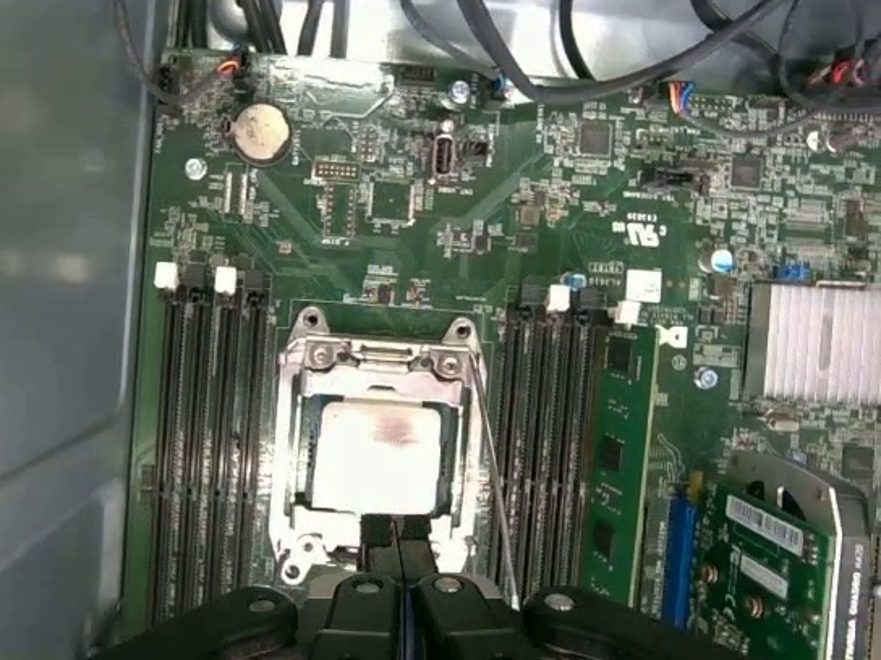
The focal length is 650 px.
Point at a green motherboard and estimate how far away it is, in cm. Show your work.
Location: (350, 214)
Endpoints: (140, 342), (744, 371)
Apparent size = √((744 - 140)² + (371 - 342)²) = 605 px
Actual size ≈ 22.4 cm
Distance from the camera = focal length · actual size / apparent size = 650 · 22.4 / 605 = 24.1 cm
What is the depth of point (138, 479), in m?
0.235
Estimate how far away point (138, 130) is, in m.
0.227
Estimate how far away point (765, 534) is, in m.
0.192
